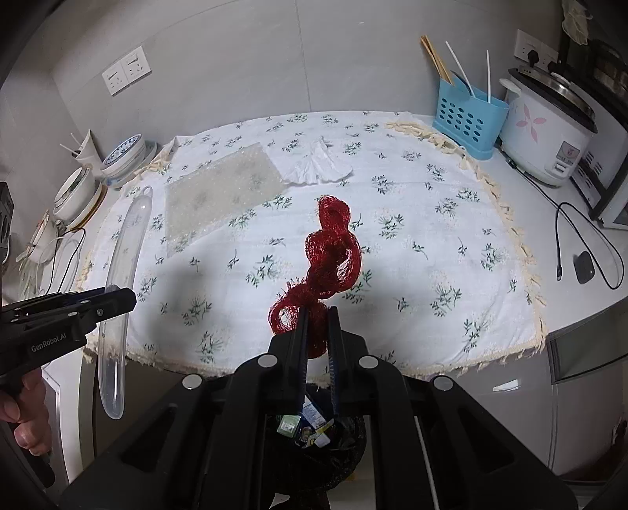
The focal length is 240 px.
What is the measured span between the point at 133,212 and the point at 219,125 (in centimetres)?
45.3

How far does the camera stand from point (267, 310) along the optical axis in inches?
10.86

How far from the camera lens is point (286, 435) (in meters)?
0.521

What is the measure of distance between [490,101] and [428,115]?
0.187 meters

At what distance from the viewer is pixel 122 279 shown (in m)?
0.173

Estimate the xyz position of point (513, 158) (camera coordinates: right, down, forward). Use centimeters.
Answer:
(42.9, -21.7, 37.5)

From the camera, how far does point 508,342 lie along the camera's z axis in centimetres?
21.6

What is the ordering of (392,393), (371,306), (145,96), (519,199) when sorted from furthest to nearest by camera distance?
(145,96) → (519,199) → (371,306) → (392,393)

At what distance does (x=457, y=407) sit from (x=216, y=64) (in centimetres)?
65.5

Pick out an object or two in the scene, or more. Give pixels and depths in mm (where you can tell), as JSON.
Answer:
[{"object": "dark trash bin", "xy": [314, 443], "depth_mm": 491}, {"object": "red mesh net", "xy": [330, 255]}]

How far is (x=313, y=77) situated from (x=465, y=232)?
456 mm

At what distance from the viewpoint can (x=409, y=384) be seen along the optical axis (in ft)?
0.235

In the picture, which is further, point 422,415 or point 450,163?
point 450,163

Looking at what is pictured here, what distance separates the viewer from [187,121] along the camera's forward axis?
511mm

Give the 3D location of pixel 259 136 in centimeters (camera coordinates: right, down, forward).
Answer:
(-13.6, -27.0, 48.8)

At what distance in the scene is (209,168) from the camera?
43.6 centimetres

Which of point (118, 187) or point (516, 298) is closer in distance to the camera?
point (516, 298)

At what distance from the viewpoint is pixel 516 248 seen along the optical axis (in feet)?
0.916
